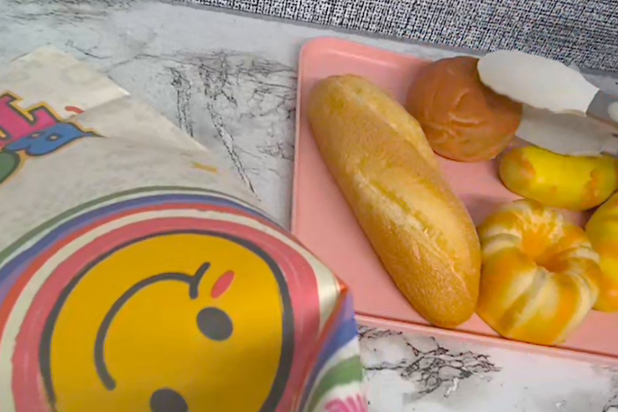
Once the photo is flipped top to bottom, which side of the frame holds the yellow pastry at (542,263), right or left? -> right
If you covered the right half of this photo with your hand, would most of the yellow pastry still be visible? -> no
